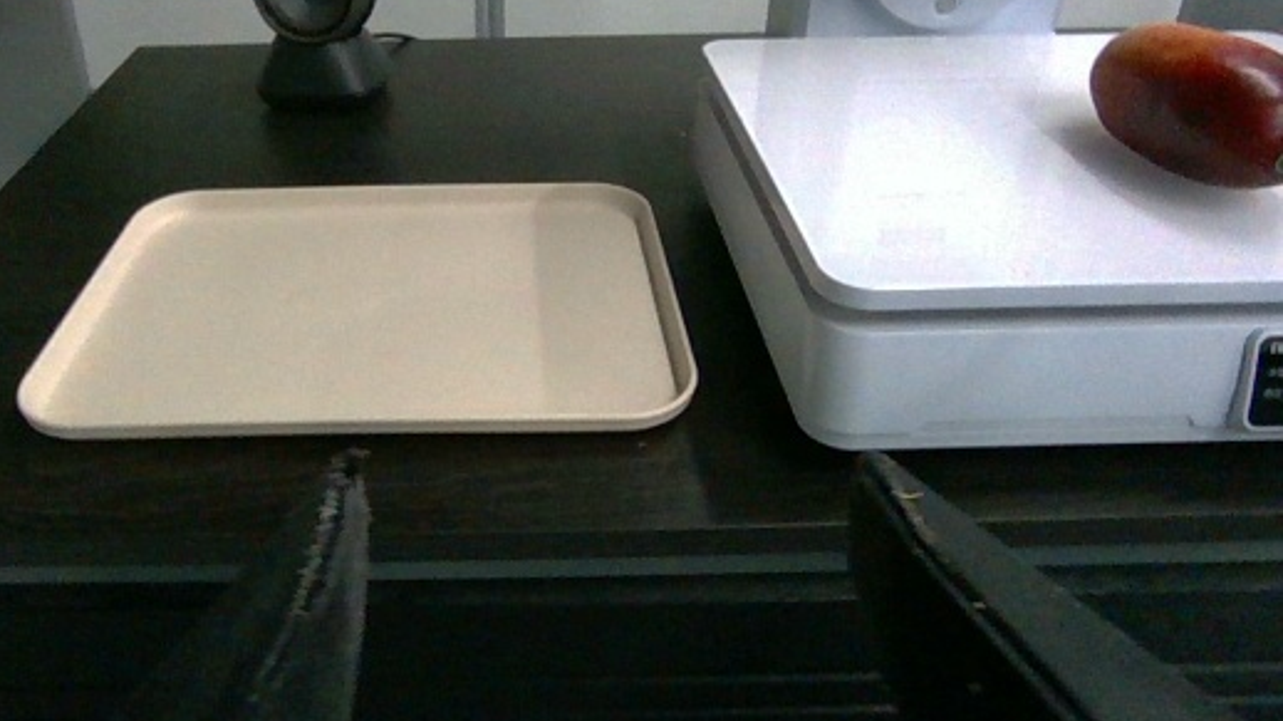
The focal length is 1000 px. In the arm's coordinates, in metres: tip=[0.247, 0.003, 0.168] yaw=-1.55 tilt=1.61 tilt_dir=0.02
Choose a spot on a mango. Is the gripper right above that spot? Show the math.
Mango: pixel (1190, 102)
Spot straight below the gripper: below the image
Error right in the image ~ 0.267 m
Error up in the image ~ 0.309 m
Image right, in the arm's axes = (cos(yaw), sin(yaw)) = (cos(-1.55), sin(-1.55)) = (0.021, -1.000)
Image up, in the arm's axes = (-sin(yaw), cos(yaw)) = (1.000, 0.021)
Move = error right * image right + error up * image up = 0.267 * (0.021, -1.000) + 0.309 * (1.000, 0.021) = (0.315, -0.261) m
Goal = tip + move = (0.247, 0.003) + (0.315, -0.261) = (0.562, -0.258) m
Distance to move = sqrt(0.315**2 + (-0.261)**2) = 0.409 m
Lined up (within 0.02 m)? 0.409 >= 0.02, so no
